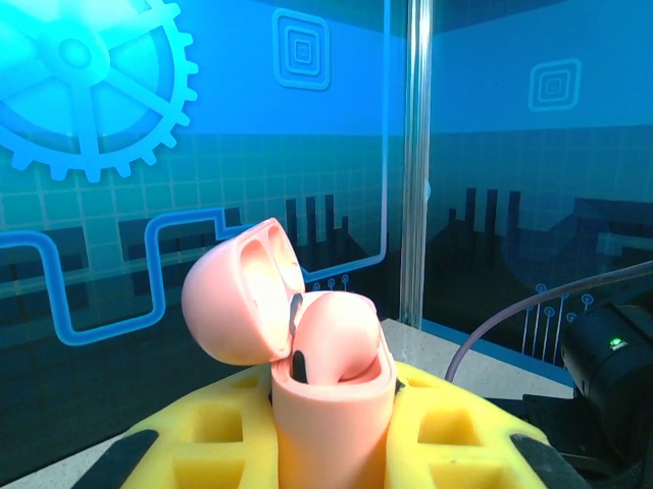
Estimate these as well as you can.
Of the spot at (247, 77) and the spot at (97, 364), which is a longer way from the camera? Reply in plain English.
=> The spot at (247, 77) sits farther back.
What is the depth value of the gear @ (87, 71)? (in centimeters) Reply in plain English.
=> Close to 46.1 cm.
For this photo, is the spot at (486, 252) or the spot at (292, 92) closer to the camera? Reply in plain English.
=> The spot at (292, 92) is closer.
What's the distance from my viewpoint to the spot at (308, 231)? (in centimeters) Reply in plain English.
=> It's about 71.3 cm away.
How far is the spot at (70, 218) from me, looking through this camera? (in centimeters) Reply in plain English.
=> It's roughly 47.3 cm from the lens.
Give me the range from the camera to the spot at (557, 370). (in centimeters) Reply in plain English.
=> 69.5 cm, roughly.
